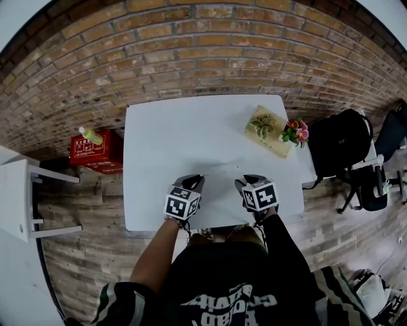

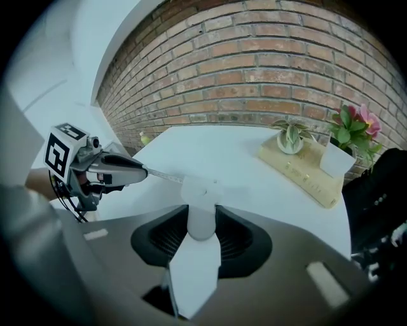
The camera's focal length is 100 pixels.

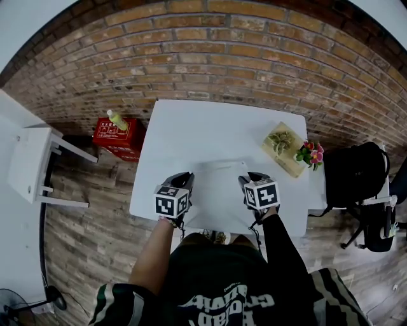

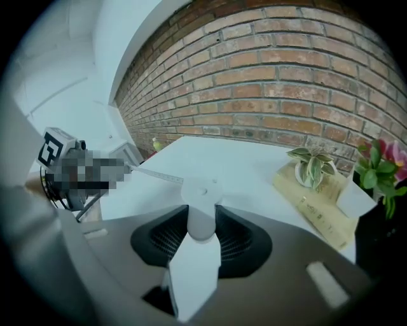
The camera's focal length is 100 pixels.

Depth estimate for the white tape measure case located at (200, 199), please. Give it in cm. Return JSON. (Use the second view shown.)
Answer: {"answer_cm": 10.8}
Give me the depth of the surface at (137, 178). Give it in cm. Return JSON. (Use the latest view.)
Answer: {"answer_cm": 36.1}
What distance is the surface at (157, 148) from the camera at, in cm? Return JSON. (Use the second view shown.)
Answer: {"answer_cm": 44.0}
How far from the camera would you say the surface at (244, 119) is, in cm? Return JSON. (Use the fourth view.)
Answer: {"answer_cm": 36.9}
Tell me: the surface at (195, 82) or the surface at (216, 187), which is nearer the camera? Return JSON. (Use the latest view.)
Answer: {"answer": "surface at (216, 187)"}
